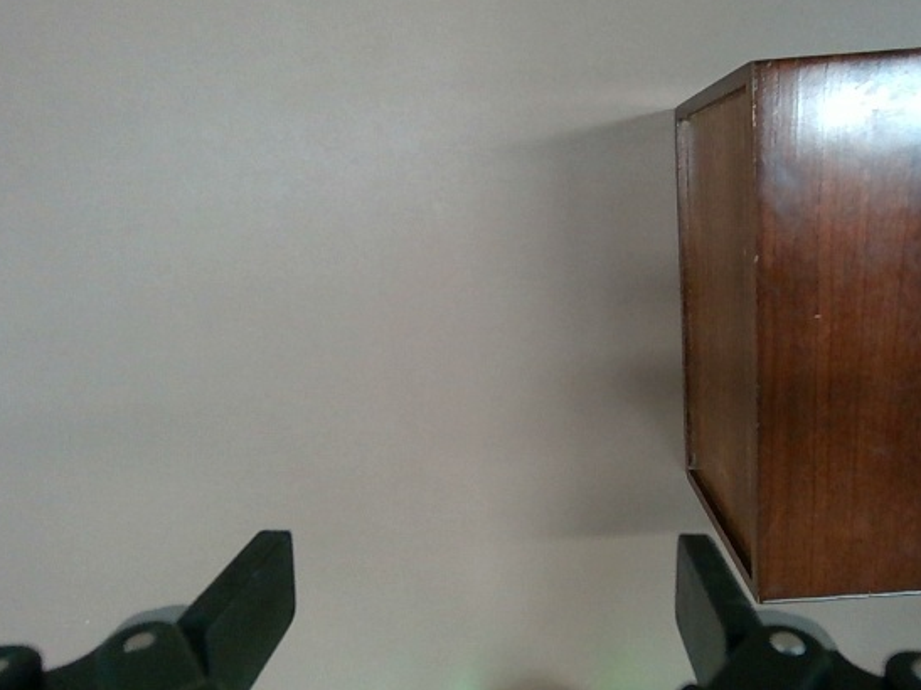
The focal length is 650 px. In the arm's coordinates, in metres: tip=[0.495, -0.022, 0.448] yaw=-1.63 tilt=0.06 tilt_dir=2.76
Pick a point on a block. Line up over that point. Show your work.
Block: pixel (869, 196)
Where the gripper would land: (524, 317)
Error right in the picture: about 0.207 m
Error up in the picture: about 0.099 m
Picture right, in the arm's axes = (cos(yaw), sin(yaw)) = (cos(-1.63), sin(-1.63)) = (-0.059, -0.998)
Picture up, in the arm's axes = (-sin(yaw), cos(yaw)) = (0.998, -0.059)
Move = error right * picture right + error up * picture up = 0.207 * (-0.059, -0.998) + 0.099 * (0.998, -0.059) = (0.087, -0.212) m
Goal = tip + move = (0.495, -0.022) + (0.087, -0.212) = (0.582, -0.234) m
Distance to move = sqrt(0.087^2 + (-0.212)^2) = 0.229 m
Lined up to begin with (within 0.02 m)? 0.229 >= 0.02, so no
